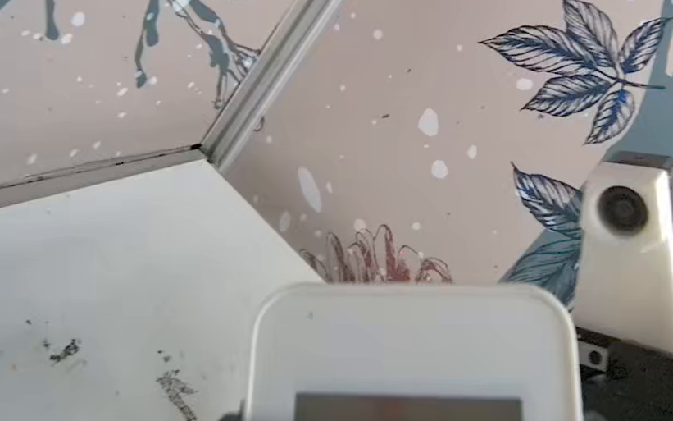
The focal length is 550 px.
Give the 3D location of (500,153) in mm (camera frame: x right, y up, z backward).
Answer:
(216, 70, -700)

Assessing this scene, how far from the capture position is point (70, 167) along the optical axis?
0.646 meters

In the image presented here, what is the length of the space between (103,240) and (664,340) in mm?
500

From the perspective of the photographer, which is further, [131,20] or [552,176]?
[552,176]

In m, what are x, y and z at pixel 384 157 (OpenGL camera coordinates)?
(0.069, 0.071, -0.768)

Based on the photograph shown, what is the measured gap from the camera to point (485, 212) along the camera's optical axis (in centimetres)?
72.6

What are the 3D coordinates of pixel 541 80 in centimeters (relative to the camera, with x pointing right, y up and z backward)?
(26.0, 15.4, -65.8)

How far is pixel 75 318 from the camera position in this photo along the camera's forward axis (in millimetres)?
499

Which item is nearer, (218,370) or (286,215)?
(218,370)

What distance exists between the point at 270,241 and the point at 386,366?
671 mm

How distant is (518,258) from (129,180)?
485 millimetres

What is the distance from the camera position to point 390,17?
0.722 metres

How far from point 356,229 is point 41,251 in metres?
0.402

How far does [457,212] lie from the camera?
74.2 cm

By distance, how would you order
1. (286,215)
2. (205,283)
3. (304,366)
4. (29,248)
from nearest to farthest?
(304,366) < (29,248) < (205,283) < (286,215)

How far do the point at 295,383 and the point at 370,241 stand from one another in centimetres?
72.2

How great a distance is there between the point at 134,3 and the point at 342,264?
0.439 meters

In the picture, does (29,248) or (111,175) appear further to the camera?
(111,175)

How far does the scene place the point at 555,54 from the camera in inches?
25.37

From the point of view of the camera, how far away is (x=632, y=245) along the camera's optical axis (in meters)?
0.234

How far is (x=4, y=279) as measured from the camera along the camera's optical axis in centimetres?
48.6

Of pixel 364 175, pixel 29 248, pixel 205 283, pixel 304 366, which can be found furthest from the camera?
pixel 364 175

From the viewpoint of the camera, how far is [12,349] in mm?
452
